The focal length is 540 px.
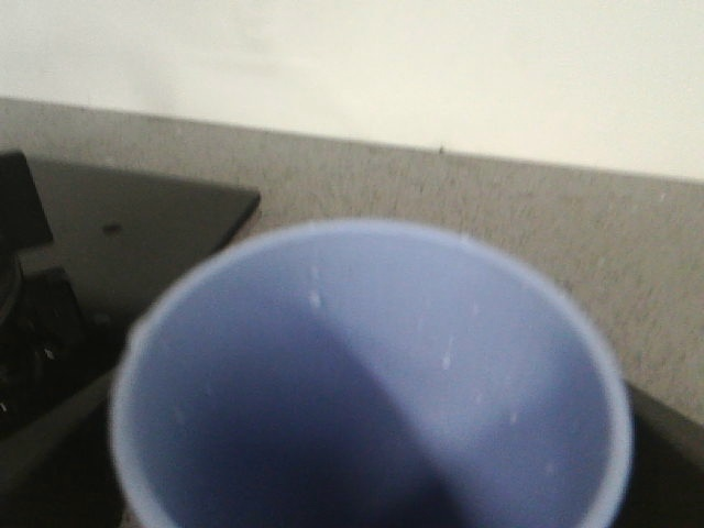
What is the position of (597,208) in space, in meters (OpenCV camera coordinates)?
(0.153, -0.028, 0.344)

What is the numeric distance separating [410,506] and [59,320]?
18.6 cm

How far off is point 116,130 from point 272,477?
383 mm

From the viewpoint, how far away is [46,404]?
0.208 metres

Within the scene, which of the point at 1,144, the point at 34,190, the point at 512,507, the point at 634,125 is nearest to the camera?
the point at 512,507

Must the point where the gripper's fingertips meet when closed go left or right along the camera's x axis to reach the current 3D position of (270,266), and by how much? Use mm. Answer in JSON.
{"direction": "left", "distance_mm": 20}

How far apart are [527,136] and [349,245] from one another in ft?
1.015

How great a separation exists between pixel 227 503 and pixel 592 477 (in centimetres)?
7.0

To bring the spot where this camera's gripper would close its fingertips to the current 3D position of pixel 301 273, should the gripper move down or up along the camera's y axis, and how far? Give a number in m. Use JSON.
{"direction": "up", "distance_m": 0.027}

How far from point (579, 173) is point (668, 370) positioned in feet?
0.603

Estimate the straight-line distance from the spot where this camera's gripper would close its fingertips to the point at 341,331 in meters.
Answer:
0.017

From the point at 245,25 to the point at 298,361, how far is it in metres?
0.339

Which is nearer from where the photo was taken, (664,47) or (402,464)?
(402,464)

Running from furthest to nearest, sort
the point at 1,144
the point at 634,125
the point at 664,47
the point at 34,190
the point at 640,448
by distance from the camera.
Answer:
the point at 1,144
the point at 634,125
the point at 664,47
the point at 34,190
the point at 640,448

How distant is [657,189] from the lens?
365 mm

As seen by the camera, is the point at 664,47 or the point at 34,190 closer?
the point at 34,190

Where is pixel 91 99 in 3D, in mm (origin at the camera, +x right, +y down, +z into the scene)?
(-228, -132, 468)

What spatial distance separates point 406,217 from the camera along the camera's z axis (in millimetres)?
336

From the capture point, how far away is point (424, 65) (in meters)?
0.381

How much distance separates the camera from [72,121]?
1.466 feet

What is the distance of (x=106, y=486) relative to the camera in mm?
82

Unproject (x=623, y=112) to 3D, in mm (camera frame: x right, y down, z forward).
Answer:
(180, -94, 367)

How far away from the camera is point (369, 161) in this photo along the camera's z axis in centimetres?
39.5

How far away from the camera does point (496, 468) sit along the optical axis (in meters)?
0.115

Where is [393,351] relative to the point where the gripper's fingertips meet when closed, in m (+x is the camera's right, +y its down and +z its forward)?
(0.008, -0.008, 0.011)

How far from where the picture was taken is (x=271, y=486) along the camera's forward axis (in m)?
0.126
